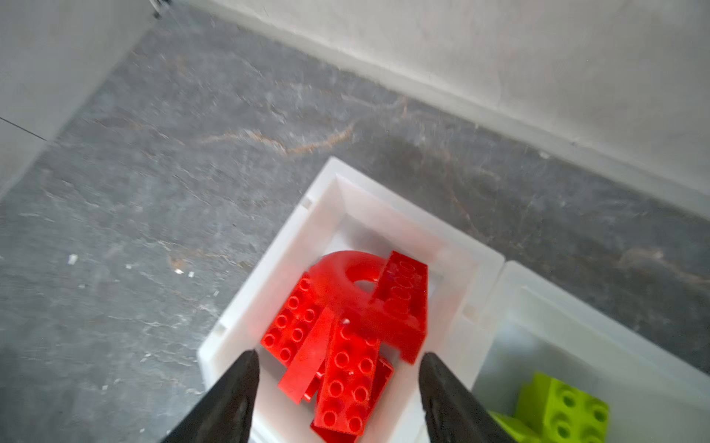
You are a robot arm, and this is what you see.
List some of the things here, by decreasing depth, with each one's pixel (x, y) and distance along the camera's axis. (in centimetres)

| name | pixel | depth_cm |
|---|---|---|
| white plastic bin | [343, 208] | 21.6 |
| red curved plastic block | [288, 331] | 19.6 |
| red toy brick | [302, 369] | 17.7 |
| red toy brick | [384, 370] | 17.6 |
| red curved plastic block | [345, 394] | 15.6 |
| lime green toy brick | [557, 411] | 14.9 |

